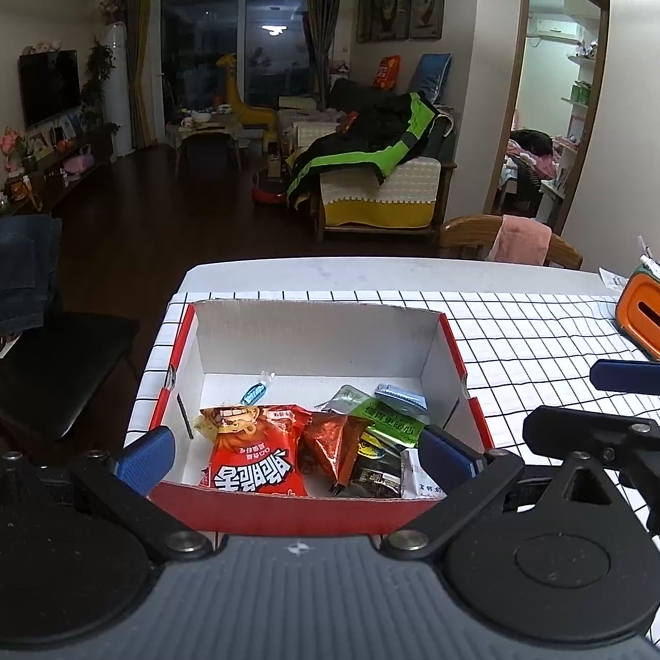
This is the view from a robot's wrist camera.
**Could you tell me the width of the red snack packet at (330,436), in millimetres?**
59 millimetres

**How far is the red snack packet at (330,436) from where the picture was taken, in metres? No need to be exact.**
0.37 metres

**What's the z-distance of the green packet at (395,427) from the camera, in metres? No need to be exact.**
0.41 metres

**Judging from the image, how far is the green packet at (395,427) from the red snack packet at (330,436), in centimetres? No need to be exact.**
8 centimetres

